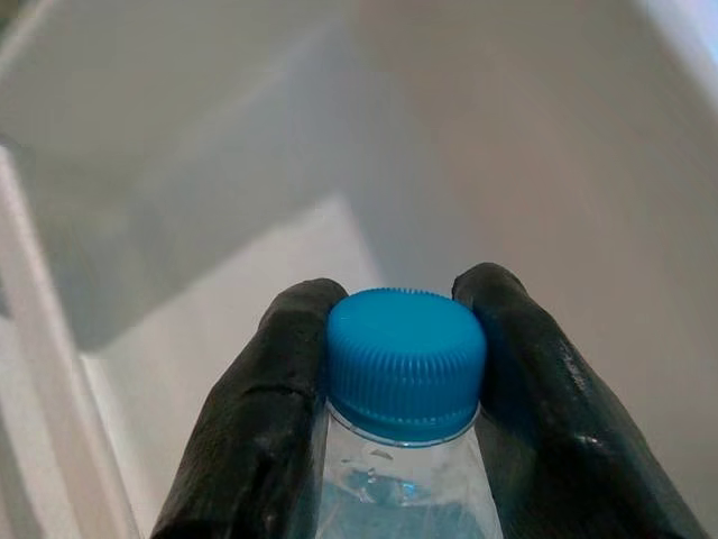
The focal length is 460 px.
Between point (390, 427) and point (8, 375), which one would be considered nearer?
point (390, 427)

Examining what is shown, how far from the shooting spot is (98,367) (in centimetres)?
26.3

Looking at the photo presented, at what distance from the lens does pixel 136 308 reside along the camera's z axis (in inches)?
10.42

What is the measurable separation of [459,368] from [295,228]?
0.161 m

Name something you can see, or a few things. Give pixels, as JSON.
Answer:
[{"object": "blue-capped water bottle", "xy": [404, 372]}]

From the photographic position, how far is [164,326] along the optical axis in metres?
0.260

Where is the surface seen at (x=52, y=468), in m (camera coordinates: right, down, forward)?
(-0.125, 0.082, 0.181)

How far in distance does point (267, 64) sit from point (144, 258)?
0.133 metres

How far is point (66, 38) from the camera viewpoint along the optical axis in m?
0.165

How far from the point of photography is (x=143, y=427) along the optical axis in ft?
0.818

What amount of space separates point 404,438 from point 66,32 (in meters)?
0.185

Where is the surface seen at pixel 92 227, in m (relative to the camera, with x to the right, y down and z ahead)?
(-0.143, -0.021, 0.239)

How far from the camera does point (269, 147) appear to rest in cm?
22.0

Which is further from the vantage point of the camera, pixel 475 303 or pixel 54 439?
pixel 54 439

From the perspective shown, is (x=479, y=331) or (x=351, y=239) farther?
(x=351, y=239)

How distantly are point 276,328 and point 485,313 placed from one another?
0.036m

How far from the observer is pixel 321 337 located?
7.5 cm

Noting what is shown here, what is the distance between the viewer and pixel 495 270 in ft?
0.312
